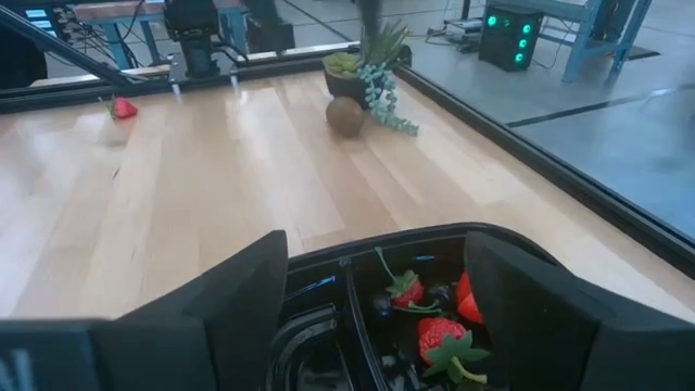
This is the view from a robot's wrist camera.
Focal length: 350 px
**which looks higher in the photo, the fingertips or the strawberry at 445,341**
the fingertips

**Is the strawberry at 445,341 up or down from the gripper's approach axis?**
down

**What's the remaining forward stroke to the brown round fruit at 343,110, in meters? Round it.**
0.40 meters

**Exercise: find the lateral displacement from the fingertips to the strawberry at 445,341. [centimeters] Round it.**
right by 5 centimeters

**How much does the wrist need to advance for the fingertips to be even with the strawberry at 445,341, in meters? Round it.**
0.08 meters

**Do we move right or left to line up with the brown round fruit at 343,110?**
left

